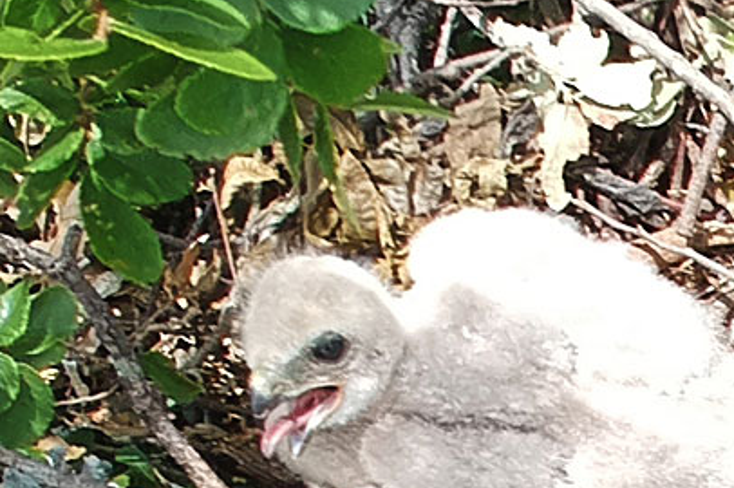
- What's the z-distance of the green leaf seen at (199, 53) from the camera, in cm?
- 63.8 centimetres, roughly.
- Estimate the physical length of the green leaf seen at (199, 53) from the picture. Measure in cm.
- close to 4.4 centimetres
